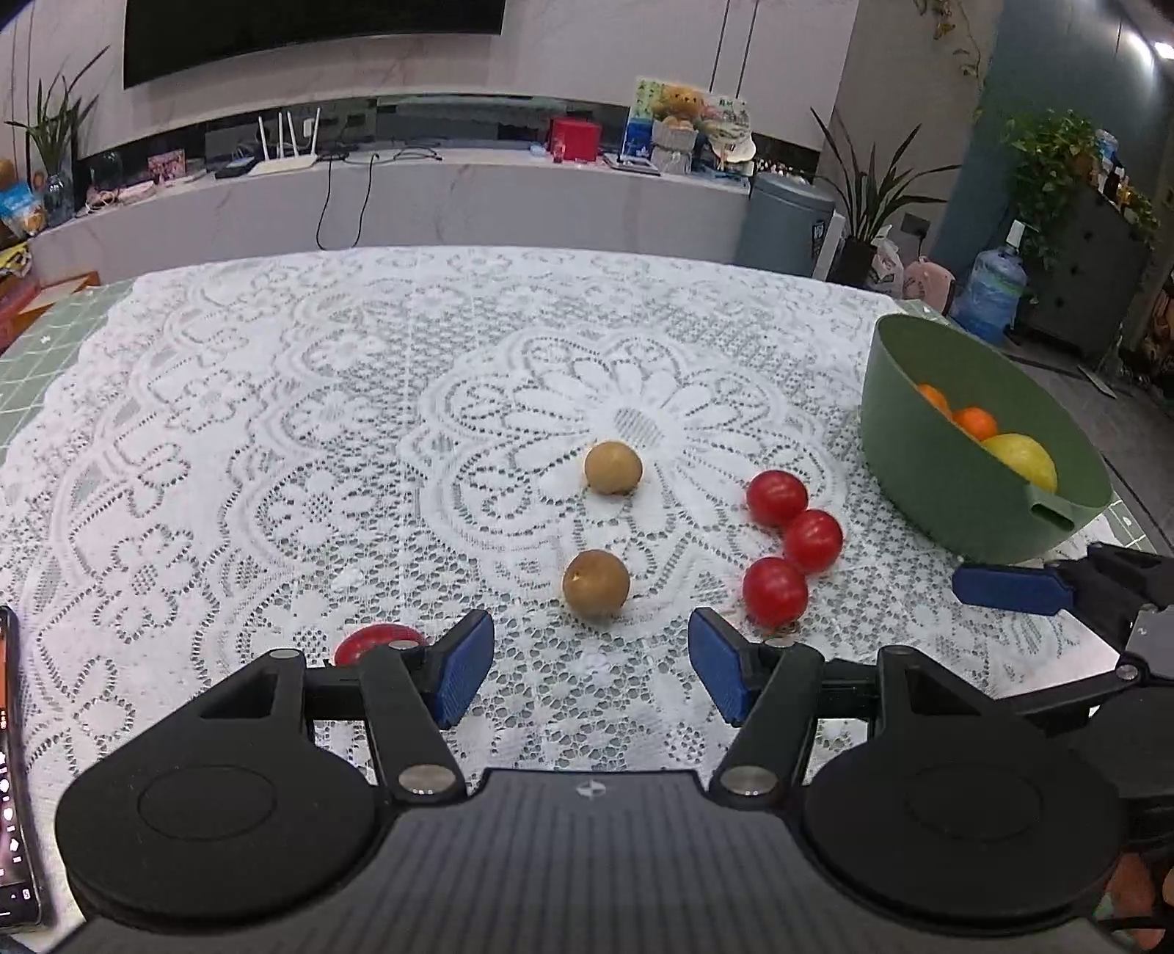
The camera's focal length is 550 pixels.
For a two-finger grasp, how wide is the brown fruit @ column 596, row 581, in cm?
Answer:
2.6 centimetres.
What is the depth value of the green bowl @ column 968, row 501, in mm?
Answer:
232 millimetres.
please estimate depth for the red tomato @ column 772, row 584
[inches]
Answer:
8.5 inches.
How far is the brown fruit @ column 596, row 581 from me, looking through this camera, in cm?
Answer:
20.6 centimetres.
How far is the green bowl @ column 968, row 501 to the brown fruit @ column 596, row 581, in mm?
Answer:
195 millimetres.
